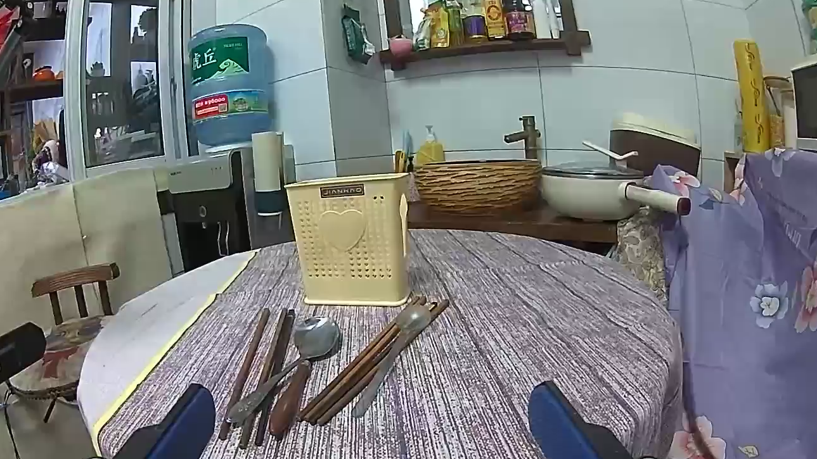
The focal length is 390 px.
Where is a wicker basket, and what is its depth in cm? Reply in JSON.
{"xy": [473, 187], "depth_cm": 96.1}
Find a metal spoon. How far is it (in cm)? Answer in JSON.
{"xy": [314, 335], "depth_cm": 36.9}
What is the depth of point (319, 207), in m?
0.454
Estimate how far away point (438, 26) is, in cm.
115.7
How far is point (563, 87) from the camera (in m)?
1.107
